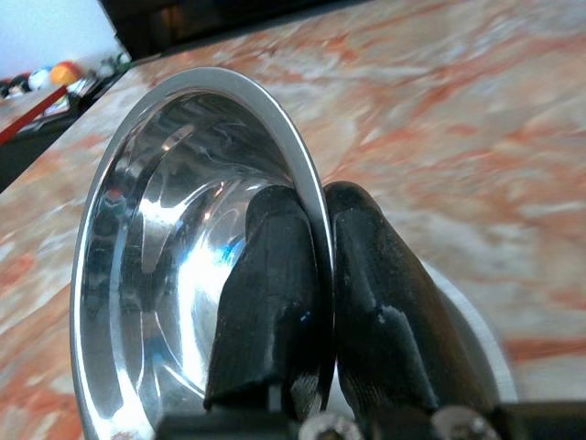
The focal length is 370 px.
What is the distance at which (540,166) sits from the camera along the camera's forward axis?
28.3cm

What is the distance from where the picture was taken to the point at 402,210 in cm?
28.8

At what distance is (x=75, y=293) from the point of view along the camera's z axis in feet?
0.535

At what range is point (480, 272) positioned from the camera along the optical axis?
9.05 inches

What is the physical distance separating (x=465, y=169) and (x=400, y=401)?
279 millimetres

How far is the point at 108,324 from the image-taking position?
164mm

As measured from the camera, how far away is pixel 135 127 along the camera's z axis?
0.142m

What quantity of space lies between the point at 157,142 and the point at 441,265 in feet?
0.620

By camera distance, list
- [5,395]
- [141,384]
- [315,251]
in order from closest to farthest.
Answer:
[315,251] → [141,384] → [5,395]

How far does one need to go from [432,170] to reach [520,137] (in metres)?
0.082

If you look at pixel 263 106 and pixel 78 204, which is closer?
pixel 263 106

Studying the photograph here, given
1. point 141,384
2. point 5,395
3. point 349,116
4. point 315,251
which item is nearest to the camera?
point 315,251

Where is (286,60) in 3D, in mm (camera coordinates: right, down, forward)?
(-9, -251, 614)

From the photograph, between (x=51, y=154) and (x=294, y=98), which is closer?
(x=294, y=98)

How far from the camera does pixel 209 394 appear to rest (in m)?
0.063

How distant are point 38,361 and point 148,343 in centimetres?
18.0

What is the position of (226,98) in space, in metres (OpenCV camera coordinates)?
(-0.020, -0.034, 0.111)

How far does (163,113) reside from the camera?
5.39 inches

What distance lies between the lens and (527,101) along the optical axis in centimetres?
34.9

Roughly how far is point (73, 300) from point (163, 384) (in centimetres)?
5.5

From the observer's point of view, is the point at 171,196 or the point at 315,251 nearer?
the point at 315,251

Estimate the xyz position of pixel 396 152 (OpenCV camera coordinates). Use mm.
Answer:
(98, -55, 345)

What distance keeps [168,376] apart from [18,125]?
0.871m
